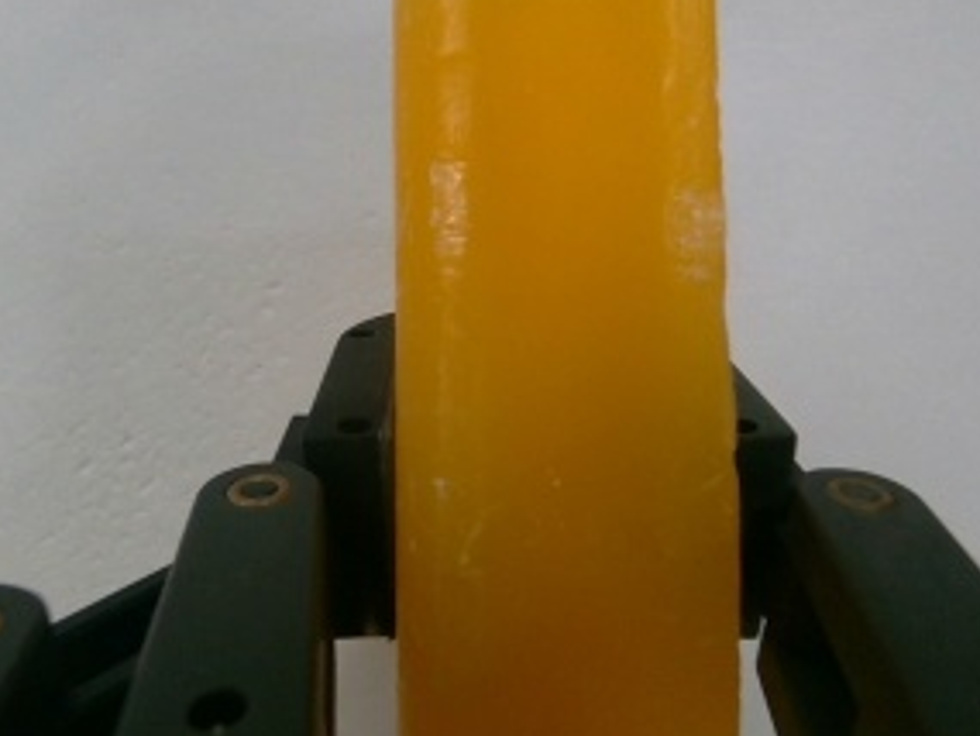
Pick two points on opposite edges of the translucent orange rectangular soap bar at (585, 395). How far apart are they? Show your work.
Real size ≈ 3.4 cm
Endpoints: (400, 395), (730, 395)
Size in the image = 730 - 400 = 330 px
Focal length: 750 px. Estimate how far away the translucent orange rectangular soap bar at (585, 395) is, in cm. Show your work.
Depth = focal length * real size / size in the image = 750 * 3.4 / 330 = 7.7 cm
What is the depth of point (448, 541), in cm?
7.3
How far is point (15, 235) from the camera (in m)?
0.148
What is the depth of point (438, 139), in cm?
7.6
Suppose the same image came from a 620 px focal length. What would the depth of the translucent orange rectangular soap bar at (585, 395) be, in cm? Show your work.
Depth = focal length * real size / size in the image = 620 * 3.4 / 330 = 6.4 cm
